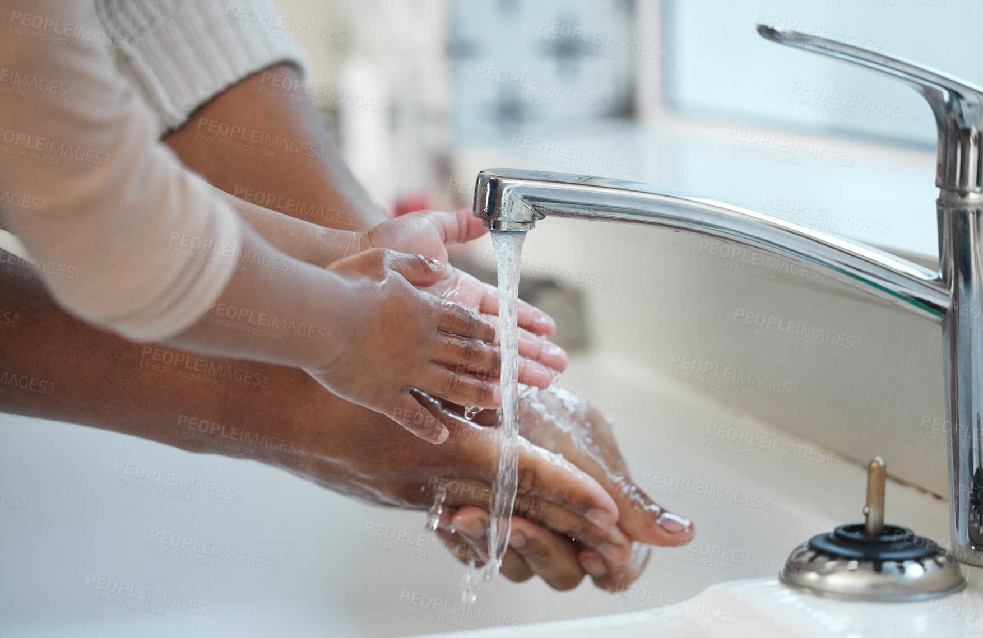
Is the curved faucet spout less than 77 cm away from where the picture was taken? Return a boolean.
true

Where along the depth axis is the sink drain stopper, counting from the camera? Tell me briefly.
Roughly 62.7 cm from the viewpoint.

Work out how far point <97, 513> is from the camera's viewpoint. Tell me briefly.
91.5 cm, roughly.

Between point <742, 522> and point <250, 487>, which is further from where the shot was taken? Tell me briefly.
That would be point <250, 487>.

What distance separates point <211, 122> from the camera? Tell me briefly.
Looks like 83.7 cm.

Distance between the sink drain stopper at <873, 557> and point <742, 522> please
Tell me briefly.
About 17.5 cm.

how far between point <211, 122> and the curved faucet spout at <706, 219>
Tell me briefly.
approx 36.5 cm

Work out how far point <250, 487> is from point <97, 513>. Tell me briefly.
Around 10.2 cm.

